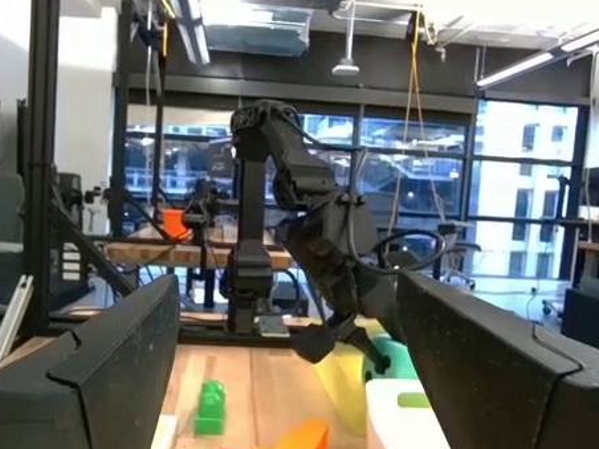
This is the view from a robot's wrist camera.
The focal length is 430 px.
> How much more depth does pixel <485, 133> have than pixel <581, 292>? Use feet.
about 3.8 ft
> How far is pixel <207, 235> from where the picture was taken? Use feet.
about 6.2 ft
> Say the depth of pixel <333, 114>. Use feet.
about 14.2 ft
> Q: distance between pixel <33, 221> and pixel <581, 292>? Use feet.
about 12.4 ft
